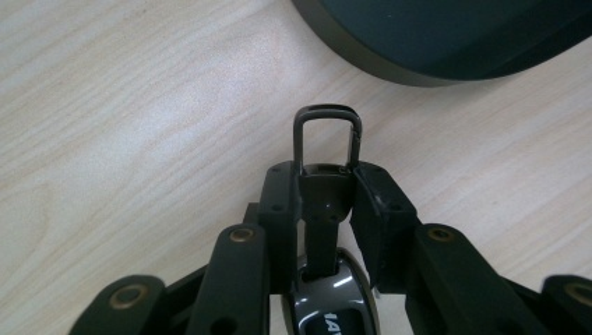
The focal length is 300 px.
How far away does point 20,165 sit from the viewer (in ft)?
0.435

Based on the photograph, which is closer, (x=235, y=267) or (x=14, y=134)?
(x=235, y=267)

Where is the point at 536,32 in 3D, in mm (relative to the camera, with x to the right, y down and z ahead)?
(114, -64, 143)

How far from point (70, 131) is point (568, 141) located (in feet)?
0.787

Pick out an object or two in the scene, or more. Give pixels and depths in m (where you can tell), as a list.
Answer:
- black key fob [328, 309]
- black oval tray [391, 66]: 0.117 m

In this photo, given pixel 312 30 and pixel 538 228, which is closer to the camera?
pixel 312 30

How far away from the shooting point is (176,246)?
0.473 ft

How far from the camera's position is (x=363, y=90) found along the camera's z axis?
0.461ft

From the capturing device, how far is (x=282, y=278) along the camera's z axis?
0.077 meters

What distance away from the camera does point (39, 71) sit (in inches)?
5.02

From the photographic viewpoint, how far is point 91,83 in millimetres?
130

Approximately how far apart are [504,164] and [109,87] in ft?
0.627

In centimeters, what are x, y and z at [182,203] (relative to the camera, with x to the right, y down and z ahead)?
(-5.3, 1.6, 14.1)

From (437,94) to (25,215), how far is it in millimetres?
198

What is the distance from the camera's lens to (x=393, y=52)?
0.456 ft

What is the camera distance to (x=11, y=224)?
13.6 cm

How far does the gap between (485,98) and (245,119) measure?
116 mm

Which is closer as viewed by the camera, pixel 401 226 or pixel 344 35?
pixel 401 226
